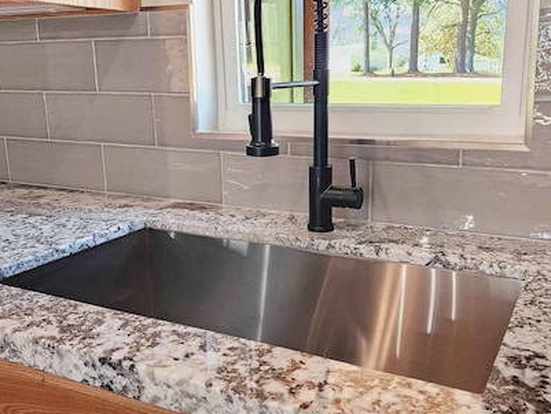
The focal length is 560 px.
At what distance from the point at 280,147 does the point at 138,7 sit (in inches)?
17.5

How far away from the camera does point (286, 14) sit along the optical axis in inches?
46.8

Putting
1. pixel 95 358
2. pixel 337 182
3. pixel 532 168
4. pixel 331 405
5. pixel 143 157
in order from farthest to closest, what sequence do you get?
pixel 143 157, pixel 337 182, pixel 532 168, pixel 95 358, pixel 331 405

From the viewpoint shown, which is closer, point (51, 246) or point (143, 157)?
point (51, 246)

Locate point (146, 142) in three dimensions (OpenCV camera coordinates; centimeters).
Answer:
(-29, -15, 128)

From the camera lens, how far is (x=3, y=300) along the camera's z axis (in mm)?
734

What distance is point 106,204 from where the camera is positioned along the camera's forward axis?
1251 millimetres

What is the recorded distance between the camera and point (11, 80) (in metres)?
1.43

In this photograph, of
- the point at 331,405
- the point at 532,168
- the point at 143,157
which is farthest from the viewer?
the point at 143,157

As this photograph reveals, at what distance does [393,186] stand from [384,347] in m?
0.29

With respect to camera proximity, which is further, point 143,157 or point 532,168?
point 143,157

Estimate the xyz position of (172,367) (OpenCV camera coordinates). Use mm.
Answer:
(-101, 158, 560)

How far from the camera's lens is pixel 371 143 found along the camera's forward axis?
1.03m

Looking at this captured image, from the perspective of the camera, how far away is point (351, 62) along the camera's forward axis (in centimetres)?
114

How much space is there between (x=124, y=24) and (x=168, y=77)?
159mm

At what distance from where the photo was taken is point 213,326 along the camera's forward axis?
107 cm

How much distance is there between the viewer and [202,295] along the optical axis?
1091 millimetres

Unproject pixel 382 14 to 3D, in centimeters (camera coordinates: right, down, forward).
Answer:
(21, -38, 108)

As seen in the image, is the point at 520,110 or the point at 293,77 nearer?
the point at 520,110

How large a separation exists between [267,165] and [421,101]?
332 millimetres

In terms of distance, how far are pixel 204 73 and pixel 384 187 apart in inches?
18.6

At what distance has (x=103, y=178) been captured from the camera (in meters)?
1.36

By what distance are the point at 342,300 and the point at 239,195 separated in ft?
1.17
